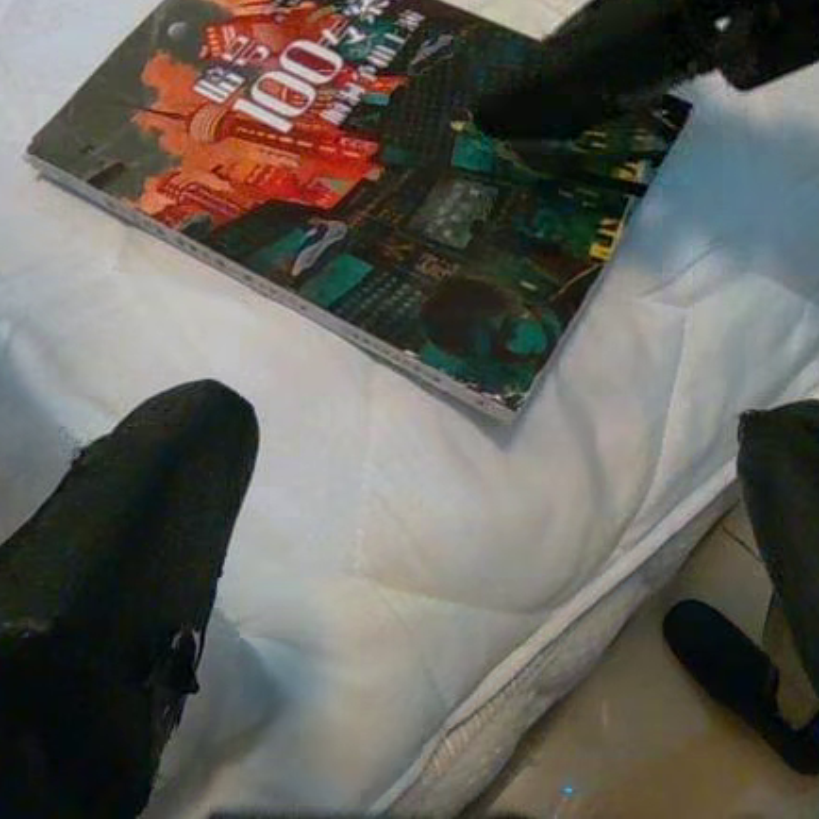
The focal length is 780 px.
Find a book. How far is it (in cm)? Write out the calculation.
Location: (280, 125)
Edges: (144, 20), (601, 267)
Apparent size = √((601 - 144)² + (267 - 20)²) = 519 px
True size ≈ 19.9 cm
Distance from the camera = focal length × true size / apparent size = 780 × 19.9 / 519 = 29.9 cm
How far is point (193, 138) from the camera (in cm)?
28.1
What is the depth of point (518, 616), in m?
0.264
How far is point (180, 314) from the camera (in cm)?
26.6
